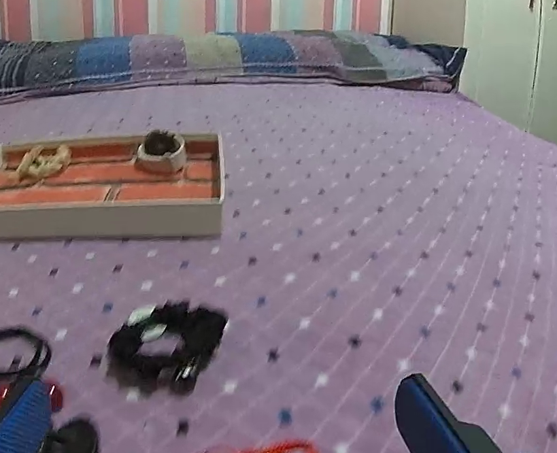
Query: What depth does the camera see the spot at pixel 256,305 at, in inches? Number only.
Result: 11.4
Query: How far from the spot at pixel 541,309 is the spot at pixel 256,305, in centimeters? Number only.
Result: 24.3
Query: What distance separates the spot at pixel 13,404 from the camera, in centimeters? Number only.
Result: 8.1
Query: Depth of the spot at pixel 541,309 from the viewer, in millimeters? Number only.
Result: 304
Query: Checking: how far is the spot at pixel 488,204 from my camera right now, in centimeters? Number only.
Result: 50.7
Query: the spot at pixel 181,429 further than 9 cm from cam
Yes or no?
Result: yes
